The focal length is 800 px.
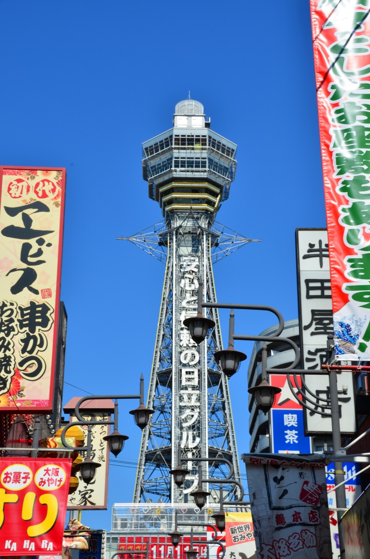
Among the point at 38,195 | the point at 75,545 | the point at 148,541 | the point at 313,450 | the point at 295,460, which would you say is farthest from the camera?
the point at 148,541

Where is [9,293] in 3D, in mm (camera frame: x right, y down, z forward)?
(-4642, 377, 21172)

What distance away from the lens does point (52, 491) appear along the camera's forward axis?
18078mm

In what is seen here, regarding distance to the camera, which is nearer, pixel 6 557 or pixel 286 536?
pixel 286 536

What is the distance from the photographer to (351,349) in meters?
10.8

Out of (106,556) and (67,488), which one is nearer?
(67,488)

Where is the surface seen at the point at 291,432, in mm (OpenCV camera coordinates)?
(4551, 6565, 34250)

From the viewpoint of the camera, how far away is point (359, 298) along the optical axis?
11.1 meters

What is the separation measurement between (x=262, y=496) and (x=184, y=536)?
65519 millimetres

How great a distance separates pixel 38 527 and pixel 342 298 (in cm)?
995

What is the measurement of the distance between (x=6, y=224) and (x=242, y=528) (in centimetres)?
1090

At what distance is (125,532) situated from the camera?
75000mm

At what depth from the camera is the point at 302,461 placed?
14.1 meters

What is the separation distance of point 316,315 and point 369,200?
967 cm

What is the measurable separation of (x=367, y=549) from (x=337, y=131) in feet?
19.7

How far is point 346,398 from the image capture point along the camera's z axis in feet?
68.9

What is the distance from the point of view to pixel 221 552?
60.7m

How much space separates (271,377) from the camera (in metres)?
40.0

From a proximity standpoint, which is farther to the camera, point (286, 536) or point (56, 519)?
point (56, 519)

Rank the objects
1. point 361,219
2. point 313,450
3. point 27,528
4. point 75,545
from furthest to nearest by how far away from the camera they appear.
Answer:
1. point 313,450
2. point 75,545
3. point 27,528
4. point 361,219

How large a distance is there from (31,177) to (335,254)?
537 inches

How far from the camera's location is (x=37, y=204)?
74.0 feet

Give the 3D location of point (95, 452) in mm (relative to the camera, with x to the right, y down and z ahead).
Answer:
(-3877, 7446, 34531)
